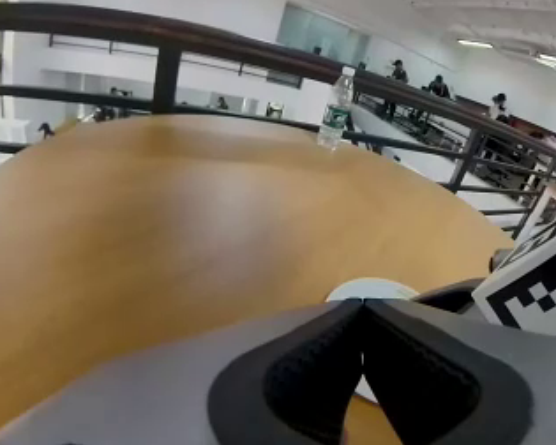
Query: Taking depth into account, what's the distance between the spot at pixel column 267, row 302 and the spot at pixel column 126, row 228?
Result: Around 19.5 cm
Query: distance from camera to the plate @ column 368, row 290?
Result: Around 31.3 cm
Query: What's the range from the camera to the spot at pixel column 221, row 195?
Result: Around 43.3 cm
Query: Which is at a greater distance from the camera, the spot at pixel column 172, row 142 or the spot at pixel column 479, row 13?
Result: The spot at pixel column 479, row 13
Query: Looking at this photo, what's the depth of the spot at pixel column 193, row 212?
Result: Around 38.4 cm
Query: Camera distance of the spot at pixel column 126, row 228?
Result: Around 33.2 cm
